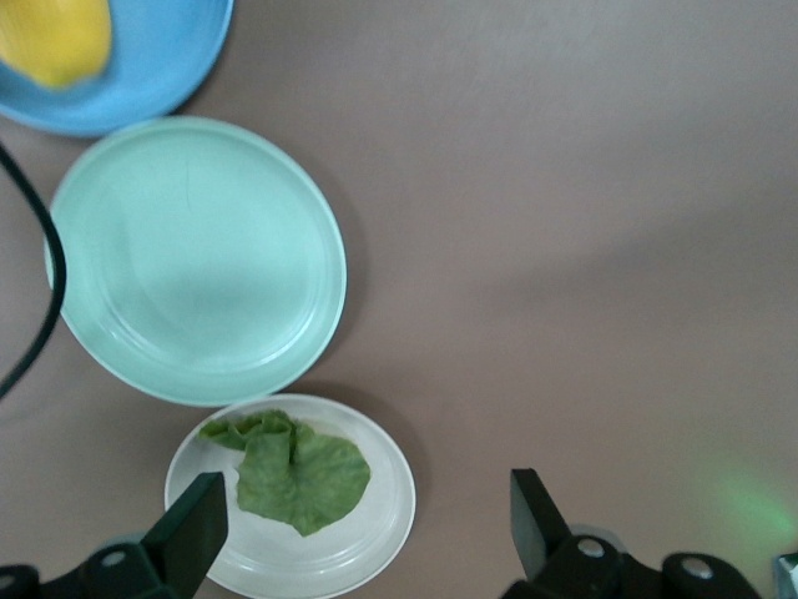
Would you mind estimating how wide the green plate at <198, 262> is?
19.1 cm.
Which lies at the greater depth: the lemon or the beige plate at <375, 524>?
The beige plate.
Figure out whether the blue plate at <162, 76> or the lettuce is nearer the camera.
The blue plate.
